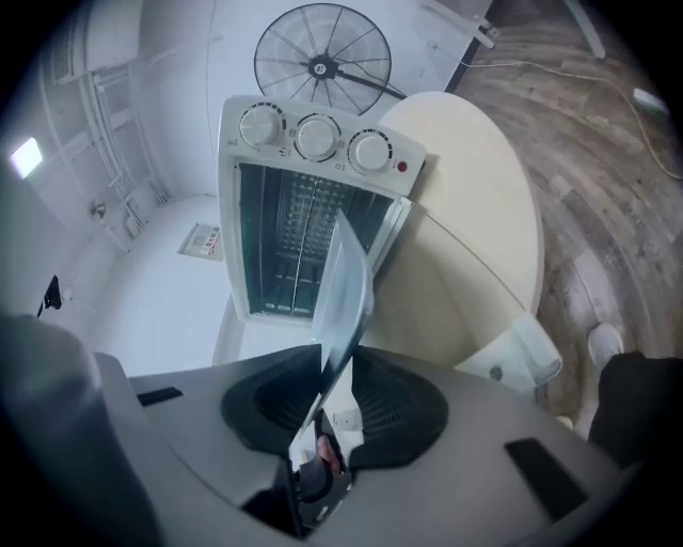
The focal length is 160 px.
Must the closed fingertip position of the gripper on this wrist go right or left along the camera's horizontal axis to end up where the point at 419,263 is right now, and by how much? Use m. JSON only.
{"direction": "right", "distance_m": 0.109}

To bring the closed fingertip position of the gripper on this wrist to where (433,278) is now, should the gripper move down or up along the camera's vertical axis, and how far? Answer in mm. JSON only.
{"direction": "up", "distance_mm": 44}

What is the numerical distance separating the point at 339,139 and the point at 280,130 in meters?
0.06

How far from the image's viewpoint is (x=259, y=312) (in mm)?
357

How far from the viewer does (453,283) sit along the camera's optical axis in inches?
5.52

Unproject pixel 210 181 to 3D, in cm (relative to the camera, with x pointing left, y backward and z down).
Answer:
(157.6, -150.5, -109.5)

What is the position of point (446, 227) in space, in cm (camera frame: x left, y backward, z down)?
(-11.9, -15.6, -4.8)

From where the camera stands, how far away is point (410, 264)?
0.21 m

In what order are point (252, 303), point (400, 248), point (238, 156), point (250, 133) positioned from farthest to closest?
1. point (252, 303)
2. point (400, 248)
3. point (238, 156)
4. point (250, 133)

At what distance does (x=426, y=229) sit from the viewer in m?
0.19

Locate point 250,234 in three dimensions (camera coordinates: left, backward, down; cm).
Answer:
(15.6, -25.8, -6.3)

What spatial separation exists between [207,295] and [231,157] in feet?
4.97

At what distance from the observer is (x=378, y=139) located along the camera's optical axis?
14.4cm

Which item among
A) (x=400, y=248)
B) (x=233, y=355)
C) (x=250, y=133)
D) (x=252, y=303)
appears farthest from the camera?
(x=233, y=355)

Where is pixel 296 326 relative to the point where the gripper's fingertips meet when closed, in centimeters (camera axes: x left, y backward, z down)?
(9.9, -26.7, 8.4)

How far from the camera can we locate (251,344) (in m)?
1.24

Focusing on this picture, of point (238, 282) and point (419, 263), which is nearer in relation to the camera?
point (419, 263)

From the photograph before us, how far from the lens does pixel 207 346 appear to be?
0.99m

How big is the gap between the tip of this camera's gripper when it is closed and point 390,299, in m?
0.16

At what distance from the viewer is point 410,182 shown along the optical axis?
17.8 cm

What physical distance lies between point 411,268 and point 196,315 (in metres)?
1.61

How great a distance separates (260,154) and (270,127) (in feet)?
0.11

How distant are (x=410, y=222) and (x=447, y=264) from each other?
0.09 m

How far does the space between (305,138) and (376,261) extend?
196 mm

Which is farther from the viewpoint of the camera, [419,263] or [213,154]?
[213,154]

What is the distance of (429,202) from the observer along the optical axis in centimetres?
18.5
